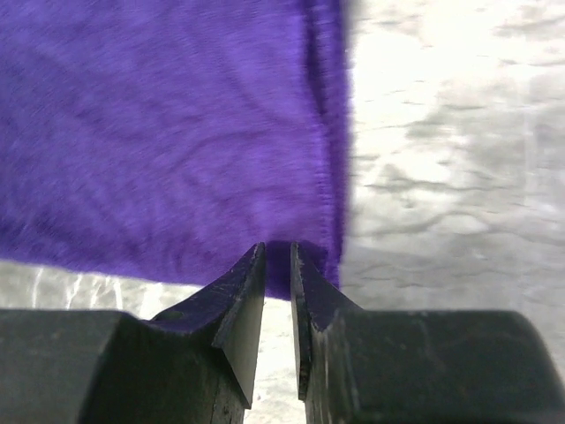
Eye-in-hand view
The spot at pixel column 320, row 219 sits 0.16 m from the camera.
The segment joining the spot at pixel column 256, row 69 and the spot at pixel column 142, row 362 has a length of 0.13 m.
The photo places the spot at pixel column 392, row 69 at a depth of 0.13 m.
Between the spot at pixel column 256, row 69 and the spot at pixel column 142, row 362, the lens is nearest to the spot at pixel column 142, row 362.
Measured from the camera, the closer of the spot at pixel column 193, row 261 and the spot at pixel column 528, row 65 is the spot at pixel column 528, row 65.
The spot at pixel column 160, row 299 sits 0.20 m from the camera.
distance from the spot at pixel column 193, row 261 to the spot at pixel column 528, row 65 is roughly 0.17 m
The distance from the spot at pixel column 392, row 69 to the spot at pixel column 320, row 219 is 0.07 m.
